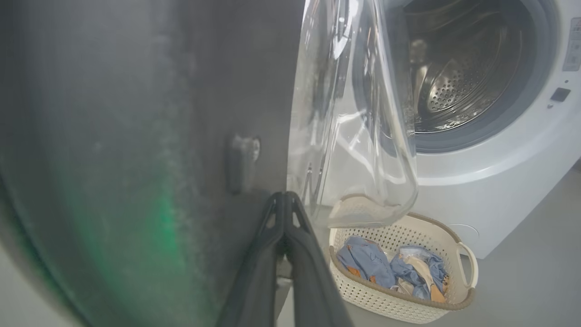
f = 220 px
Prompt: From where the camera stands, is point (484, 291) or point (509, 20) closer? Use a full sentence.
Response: Of point (509, 20) and point (484, 291), the one nearer the lens is point (509, 20).

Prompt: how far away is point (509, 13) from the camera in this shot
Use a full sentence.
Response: The estimated depth of point (509, 13) from the camera is 326 mm.

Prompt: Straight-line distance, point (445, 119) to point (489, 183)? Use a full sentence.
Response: Point (489, 183) lies at a distance from point (445, 119) of about 164 mm.

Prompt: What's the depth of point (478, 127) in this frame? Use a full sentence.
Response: The z-distance from the camera to point (478, 127) is 429 mm.

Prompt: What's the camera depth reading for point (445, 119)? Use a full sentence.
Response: The depth at point (445, 119) is 467 mm.

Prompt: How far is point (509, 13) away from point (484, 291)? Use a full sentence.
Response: The 3D distance between point (509, 13) and point (484, 291) comes to 602 mm.

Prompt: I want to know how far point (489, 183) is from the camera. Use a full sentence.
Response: Relative to the camera, point (489, 183) sits at a depth of 460 mm.

